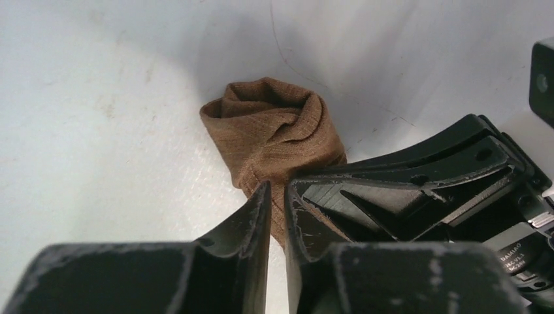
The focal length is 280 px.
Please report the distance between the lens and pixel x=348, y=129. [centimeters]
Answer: 22.3 centimeters
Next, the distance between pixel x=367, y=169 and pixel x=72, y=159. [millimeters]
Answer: 177 millimeters
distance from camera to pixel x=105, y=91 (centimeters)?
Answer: 15.0 centimeters
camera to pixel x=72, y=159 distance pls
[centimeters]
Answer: 16.1 centimeters
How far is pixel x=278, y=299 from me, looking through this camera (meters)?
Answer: 0.318 meters
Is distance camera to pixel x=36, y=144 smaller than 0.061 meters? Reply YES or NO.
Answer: NO
